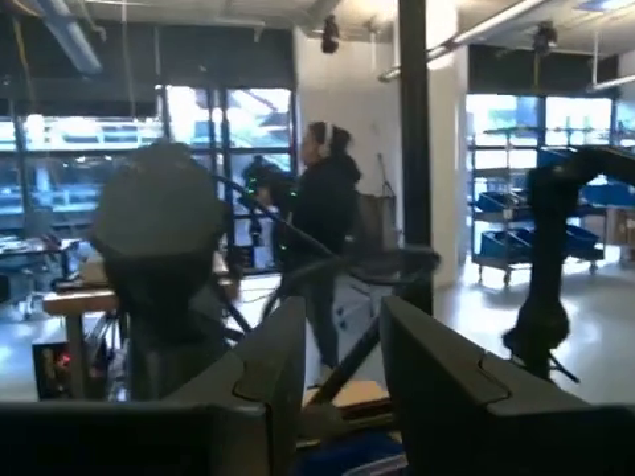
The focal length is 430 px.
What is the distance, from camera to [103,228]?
0.20 meters

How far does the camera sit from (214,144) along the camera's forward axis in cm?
426.4

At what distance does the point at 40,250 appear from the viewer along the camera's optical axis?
150.81 inches

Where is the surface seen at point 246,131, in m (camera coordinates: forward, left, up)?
(4.354, 0.722, 1.082)

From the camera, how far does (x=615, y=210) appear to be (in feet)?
16.85

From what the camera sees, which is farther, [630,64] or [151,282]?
[630,64]

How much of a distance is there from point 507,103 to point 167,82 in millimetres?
3803

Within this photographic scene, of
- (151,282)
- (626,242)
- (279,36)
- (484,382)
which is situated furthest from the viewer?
(626,242)

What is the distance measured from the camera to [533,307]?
0.78 meters

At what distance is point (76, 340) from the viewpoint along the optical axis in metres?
1.77

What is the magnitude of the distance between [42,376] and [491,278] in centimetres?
428.1

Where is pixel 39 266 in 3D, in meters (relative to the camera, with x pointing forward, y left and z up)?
(3.910, 2.595, -0.265)

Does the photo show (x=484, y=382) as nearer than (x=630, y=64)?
Yes

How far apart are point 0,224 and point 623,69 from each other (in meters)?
7.06

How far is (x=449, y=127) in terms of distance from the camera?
4.49 m

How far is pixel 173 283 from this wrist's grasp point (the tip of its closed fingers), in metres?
0.13

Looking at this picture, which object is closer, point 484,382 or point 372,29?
point 484,382

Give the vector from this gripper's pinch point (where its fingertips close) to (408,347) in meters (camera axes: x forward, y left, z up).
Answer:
(-0.026, -0.010, -0.001)

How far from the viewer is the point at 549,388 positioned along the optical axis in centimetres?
6.4

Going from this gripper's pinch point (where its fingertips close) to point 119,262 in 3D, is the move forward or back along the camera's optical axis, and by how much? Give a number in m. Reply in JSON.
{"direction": "forward", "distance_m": 0.089}

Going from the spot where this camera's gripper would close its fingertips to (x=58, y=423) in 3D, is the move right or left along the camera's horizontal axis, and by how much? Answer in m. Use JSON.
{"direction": "left", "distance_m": 0.028}

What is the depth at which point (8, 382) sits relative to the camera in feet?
9.10

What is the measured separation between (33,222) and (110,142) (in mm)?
1023

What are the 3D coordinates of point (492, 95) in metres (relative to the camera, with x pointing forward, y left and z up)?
(5.021, -2.041, 1.658)

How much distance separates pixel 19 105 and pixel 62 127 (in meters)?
0.40

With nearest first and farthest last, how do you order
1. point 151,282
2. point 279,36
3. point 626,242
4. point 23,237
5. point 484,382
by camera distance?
point 484,382 < point 151,282 < point 23,237 < point 279,36 < point 626,242

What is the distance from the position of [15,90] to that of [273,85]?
236.4cm
